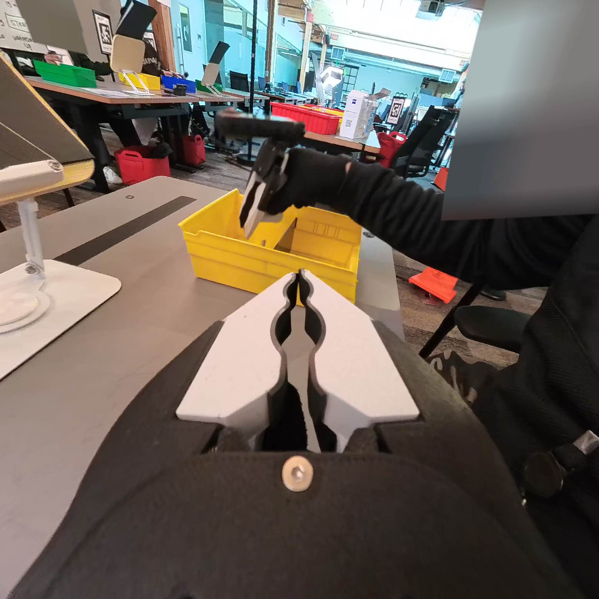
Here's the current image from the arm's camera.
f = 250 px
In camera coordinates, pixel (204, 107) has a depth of 2.9 meters.
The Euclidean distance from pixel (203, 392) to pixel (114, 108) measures 2.7 meters.
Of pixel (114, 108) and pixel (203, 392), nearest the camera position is pixel (203, 392).
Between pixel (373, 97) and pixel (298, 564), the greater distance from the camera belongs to pixel (373, 97).
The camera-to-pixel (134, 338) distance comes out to 0.3 meters.
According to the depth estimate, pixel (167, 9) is 3.2 meters from the camera.
